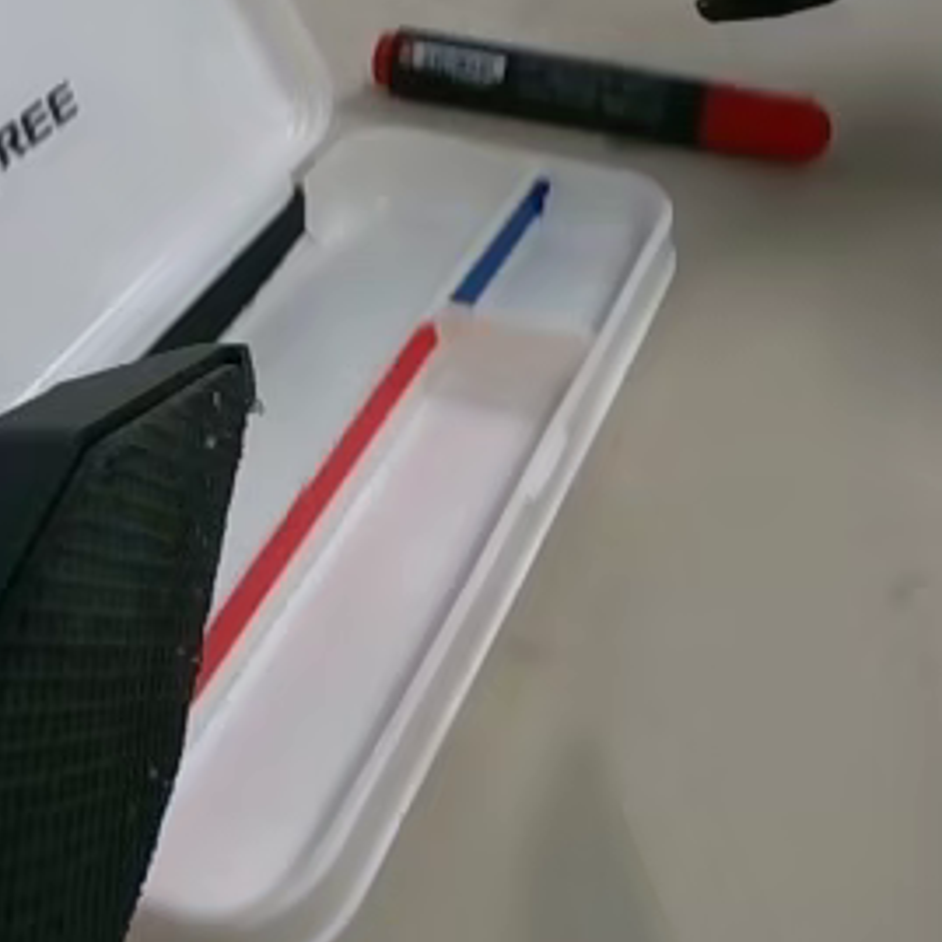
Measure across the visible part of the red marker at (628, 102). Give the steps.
Actual size: about 12.7 cm
Opposite edges: (377, 59), (826, 136)
Size in pixels = sqrt((826 - 377)^2 + (136 - 59)^2) = 456 px
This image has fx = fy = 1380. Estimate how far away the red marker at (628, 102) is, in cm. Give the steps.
Depth = focal length * actual size / size in pixels = 1380 * 12.7 / 456 = 38.4 cm
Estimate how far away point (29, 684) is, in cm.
6.6
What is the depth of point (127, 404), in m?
0.083
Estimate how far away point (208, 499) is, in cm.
9.5
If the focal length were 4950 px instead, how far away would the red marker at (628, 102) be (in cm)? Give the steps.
Depth = focal length * actual size / size in pixels = 4950 * 12.7 / 456 = 137.9 cm
